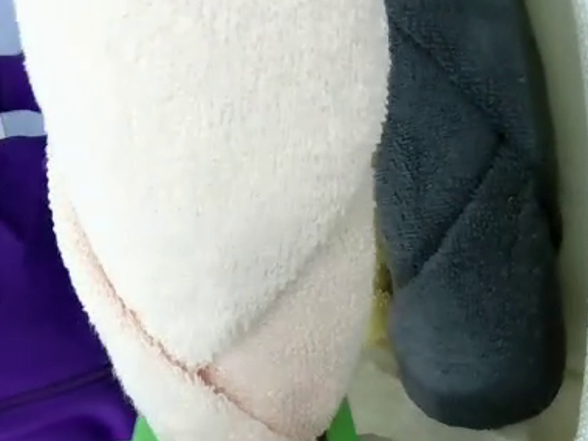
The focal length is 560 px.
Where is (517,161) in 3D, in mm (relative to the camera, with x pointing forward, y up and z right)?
(192, 22, 81)

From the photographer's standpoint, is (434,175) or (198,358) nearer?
(198,358)

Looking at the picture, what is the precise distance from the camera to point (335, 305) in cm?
10.1

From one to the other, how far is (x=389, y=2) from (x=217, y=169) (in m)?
0.133

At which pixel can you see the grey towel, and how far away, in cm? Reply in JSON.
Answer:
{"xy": [464, 169], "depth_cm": 19.4}

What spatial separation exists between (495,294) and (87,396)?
1.168 feet

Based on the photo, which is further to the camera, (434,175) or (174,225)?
(434,175)

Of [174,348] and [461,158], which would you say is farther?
[461,158]

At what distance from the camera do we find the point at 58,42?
3.00 inches

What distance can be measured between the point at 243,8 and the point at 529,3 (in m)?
0.191

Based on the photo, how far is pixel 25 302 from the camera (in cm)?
41.5

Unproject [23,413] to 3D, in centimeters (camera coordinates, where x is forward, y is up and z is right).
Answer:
(38.7, -15.2, -21.2)

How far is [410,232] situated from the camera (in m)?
0.209

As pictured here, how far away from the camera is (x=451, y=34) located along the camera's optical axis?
182 mm

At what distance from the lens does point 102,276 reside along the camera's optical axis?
0.093 meters

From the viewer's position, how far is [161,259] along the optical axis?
8.8 cm

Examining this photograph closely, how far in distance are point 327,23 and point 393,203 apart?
137 millimetres

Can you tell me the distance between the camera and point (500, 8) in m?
0.179

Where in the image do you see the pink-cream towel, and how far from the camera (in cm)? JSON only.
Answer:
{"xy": [211, 169], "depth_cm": 8.3}
